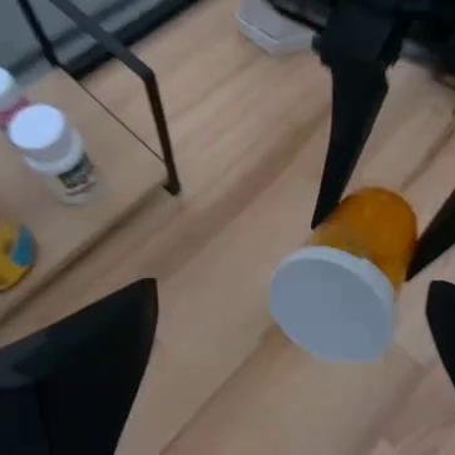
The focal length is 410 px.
Which way — right or left — should the gripper move to back off from the white bottle at 42,134? Right.
Along the horizontal axis, is the end effector left of the small orange pill bottle at 338,279? Return a boolean. True
Relative to the small orange pill bottle at 338,279, is the white bottle at 42,134 farther from or closer to the camera? Farther.
Is the small orange pill bottle at 338,279 located up or down from the white bottle at 42,134, as seen in the picture? Down.
